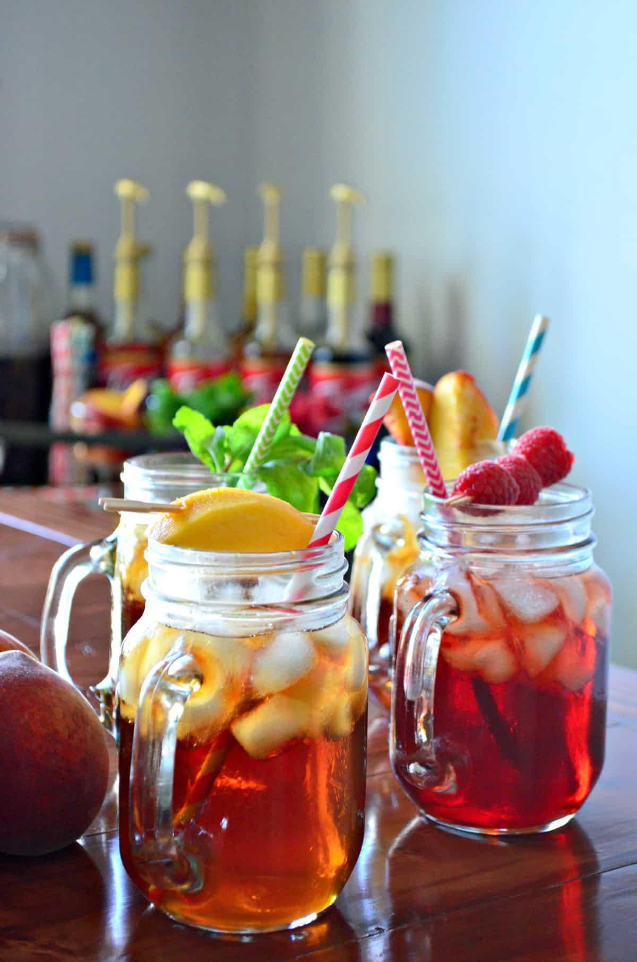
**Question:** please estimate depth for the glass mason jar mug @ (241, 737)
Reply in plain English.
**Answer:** Maybe 60.4cm.

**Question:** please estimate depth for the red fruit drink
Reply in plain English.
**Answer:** Maybe 68.1cm.

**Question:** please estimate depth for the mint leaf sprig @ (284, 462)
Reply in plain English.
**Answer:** Maybe 74.7cm.

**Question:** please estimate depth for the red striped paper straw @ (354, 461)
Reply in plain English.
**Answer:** Maybe 64.2cm.

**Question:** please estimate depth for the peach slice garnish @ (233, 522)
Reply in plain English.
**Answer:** Maybe 63.1cm.

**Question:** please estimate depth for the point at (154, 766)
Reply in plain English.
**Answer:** Maybe 59.3cm.

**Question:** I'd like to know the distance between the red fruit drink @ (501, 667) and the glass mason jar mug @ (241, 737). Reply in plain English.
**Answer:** Best guess: 12.2cm.

